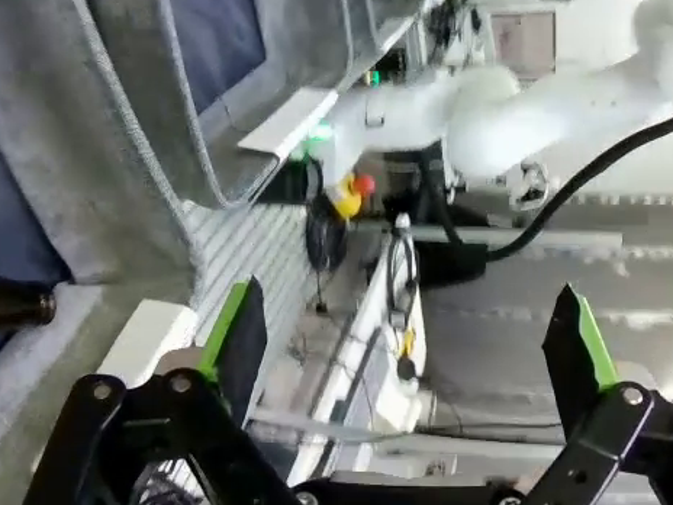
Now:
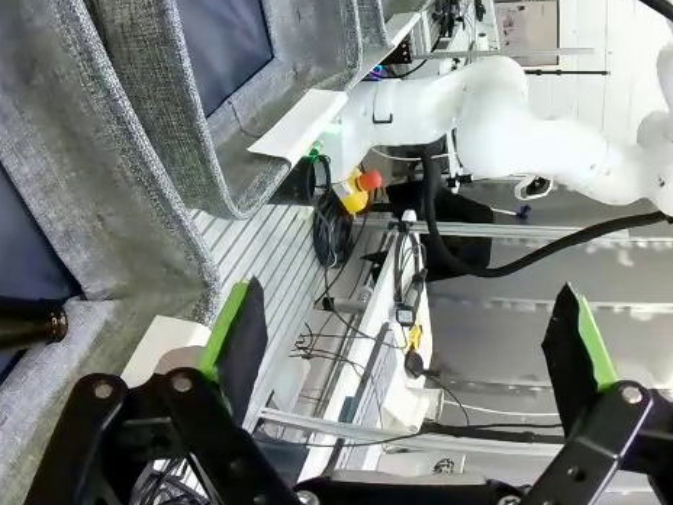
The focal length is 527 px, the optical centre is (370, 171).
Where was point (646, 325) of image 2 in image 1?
[642, 335]
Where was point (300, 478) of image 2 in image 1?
[294, 477]
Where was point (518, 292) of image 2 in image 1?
[514, 302]
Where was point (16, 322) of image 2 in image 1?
[5, 302]
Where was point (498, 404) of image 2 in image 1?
[491, 408]
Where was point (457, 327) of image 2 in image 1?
[453, 337]
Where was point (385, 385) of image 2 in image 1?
[376, 388]
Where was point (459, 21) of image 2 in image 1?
[455, 34]
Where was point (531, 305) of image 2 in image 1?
[527, 315]
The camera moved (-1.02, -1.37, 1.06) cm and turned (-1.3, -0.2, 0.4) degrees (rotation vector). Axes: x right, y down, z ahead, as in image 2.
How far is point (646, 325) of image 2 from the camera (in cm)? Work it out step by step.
Same point in image 1: (642, 335)
Lens distortion: too large to triangulate
Depth ≈ 290.2 cm
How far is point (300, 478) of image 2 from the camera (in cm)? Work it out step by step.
Same point in image 1: (294, 477)
Lens distortion: too large to triangulate
Depth ≈ 73.7 cm
